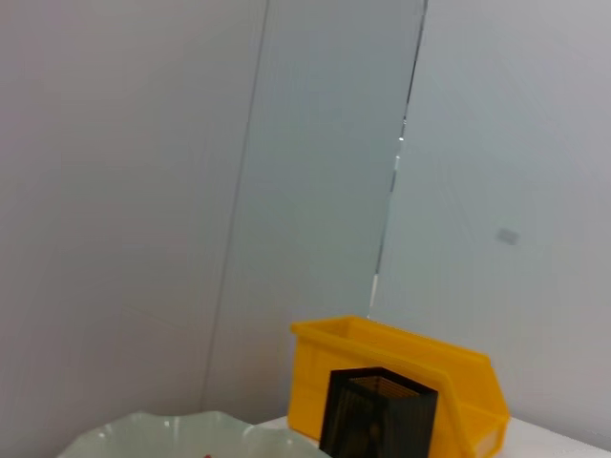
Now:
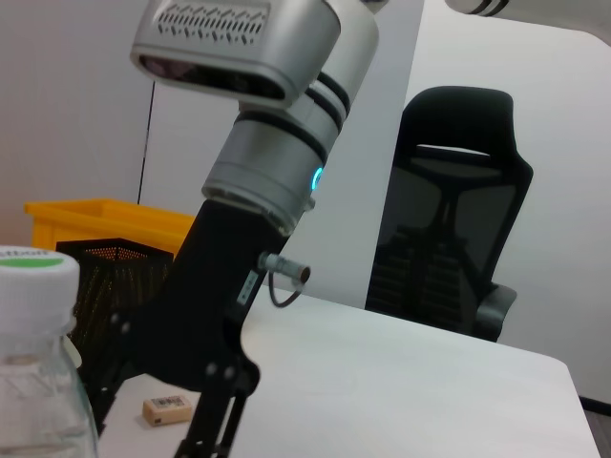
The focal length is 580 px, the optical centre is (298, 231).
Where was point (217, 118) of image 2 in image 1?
[451, 235]
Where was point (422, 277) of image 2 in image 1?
out of view
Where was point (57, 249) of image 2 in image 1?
[331, 378]
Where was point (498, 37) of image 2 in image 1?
out of view
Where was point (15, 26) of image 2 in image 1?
[289, 164]
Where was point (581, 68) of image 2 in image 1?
out of view
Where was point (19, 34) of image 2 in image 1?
[292, 171]
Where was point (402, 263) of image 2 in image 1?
out of view
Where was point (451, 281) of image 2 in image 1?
out of view
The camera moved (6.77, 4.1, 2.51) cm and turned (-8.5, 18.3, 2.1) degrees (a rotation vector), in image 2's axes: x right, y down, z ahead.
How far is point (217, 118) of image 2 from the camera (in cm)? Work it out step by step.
Same point in image 1: (451, 235)
Lens distortion: small
Without the rotation = (451, 235) rotated by (8.5, -18.3, -2.1) degrees = (261, 147)
Parallax in x = 261 - 217 = 44 px
Pixels from centre = 261 - 298 = -37 px
Depth = (focal length × move right - pixels from centre × move ahead) / parallax = (580 × 6.77 - (-37) × 2.51) / 44 = (3926.6 - (-92.87)) / 44 = 4019.47 / 44 = 91.4 cm
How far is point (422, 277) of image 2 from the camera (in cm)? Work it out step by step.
Same point in image 1: out of view, so can't triangulate
Estimated depth ≈ 177.4 cm
